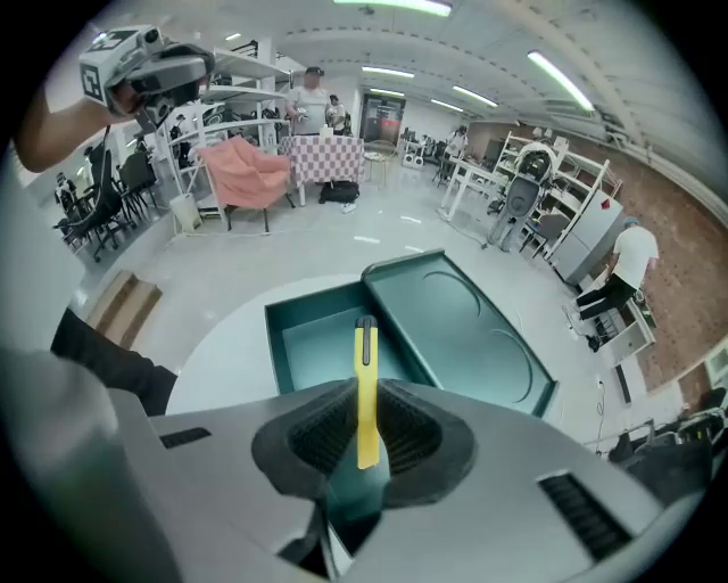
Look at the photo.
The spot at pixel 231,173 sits 3.8 ft from the camera.
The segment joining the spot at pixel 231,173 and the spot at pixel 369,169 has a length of 11.0 ft.
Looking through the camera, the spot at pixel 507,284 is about 5.7 ft away.
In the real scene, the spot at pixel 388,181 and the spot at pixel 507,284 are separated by 10.3 ft, point to point.
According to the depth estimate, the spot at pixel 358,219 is 6.9 ft from the camera.
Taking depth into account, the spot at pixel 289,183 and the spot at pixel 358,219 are 3.2 ft apart.
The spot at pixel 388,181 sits 11.1 ft from the camera.
